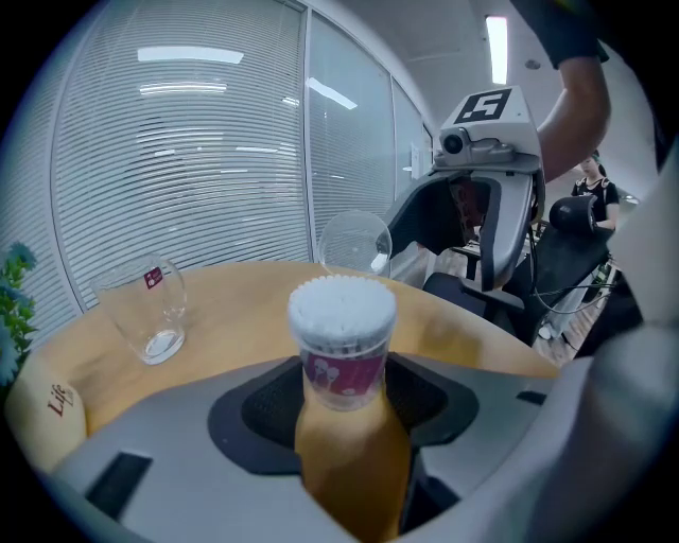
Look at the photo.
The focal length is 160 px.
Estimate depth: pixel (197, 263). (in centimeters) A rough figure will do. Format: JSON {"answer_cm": 48}
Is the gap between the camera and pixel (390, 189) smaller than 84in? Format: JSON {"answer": true}
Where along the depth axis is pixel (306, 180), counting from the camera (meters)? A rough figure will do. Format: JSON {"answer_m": 0.73}
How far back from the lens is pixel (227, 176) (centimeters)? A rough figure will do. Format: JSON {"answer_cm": 48}
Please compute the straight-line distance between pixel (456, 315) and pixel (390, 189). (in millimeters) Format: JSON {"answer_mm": 1596}
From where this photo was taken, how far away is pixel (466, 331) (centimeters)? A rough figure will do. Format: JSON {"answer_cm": 14}
